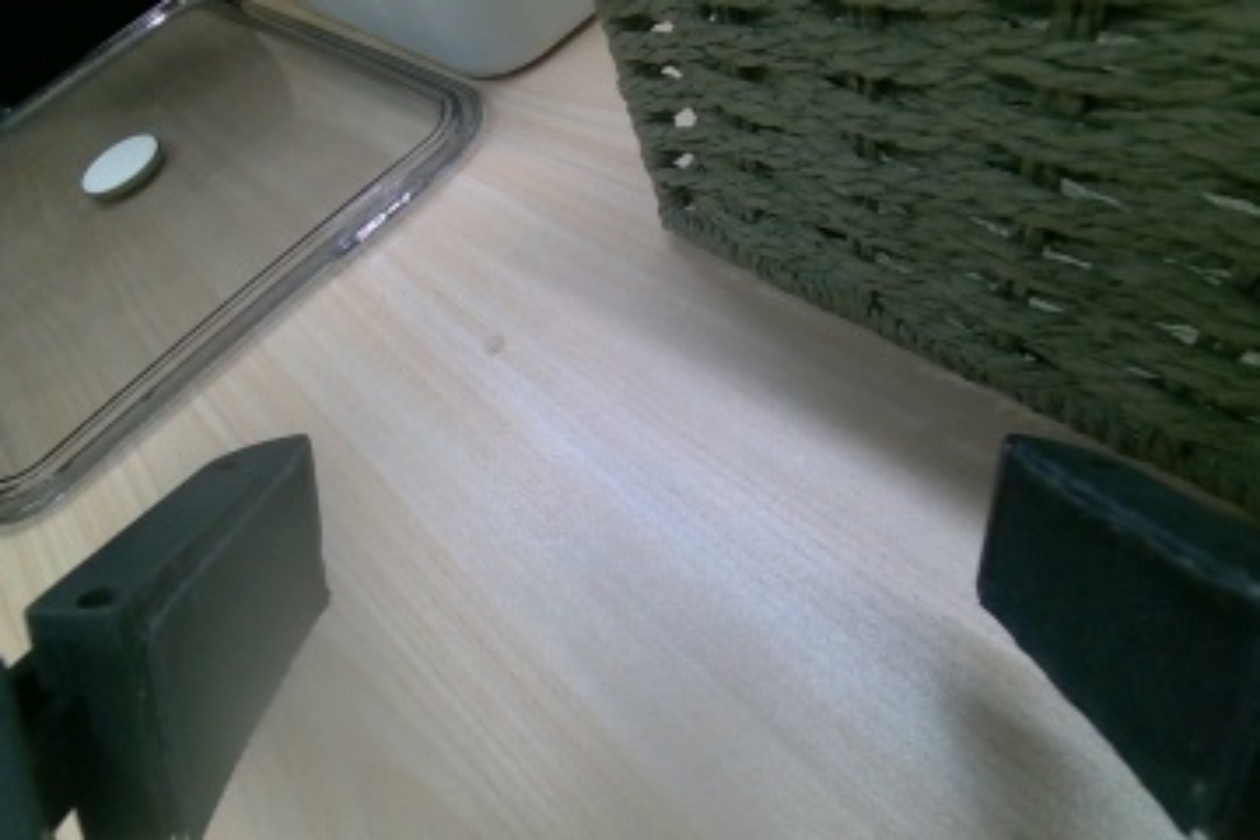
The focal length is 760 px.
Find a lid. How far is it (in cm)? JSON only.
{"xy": [113, 232], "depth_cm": 29.3}
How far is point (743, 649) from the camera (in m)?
0.130
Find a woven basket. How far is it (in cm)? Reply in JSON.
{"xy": [1013, 173], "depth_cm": 10.7}
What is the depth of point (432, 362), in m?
0.195
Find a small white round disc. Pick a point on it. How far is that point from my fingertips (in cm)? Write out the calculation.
Where the fingertips would meet: at (643, 462), depth ≈ 11.2 cm
Small white round disc: at (124, 166), depth ≈ 30.9 cm
Forward = object depth - fingertip depth = 30.9 - 11.2 = 19.7 cm
Right of the fingertips ≈ -19.7 cm
Down from the fingertips ≈ -11.0 cm
Total distance = √(forward² + right² + down²) = √(19.7² + (-19.7)² + (-11.0)²) = 30.0 cm
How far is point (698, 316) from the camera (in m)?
0.174
